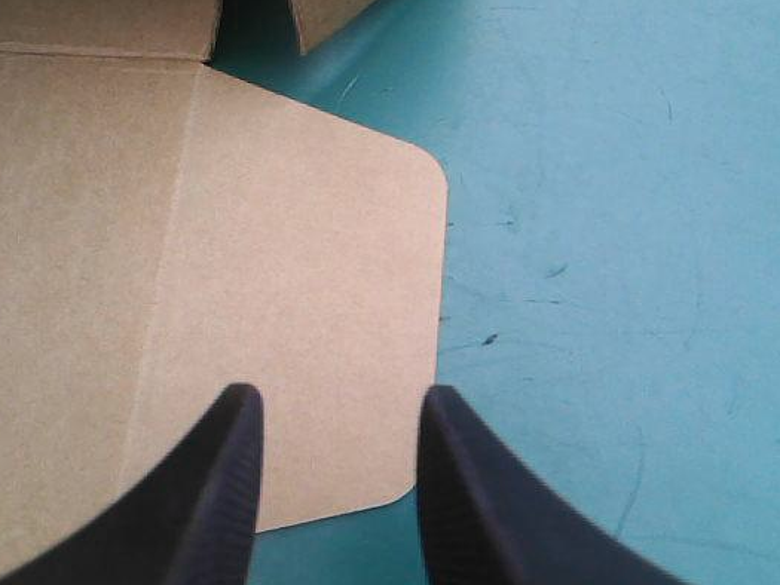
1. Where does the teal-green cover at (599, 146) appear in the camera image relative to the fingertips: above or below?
Above
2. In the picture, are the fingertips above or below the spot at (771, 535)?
Above
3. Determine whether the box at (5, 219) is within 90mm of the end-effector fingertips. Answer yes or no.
No
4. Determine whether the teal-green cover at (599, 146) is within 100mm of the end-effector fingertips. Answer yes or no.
No
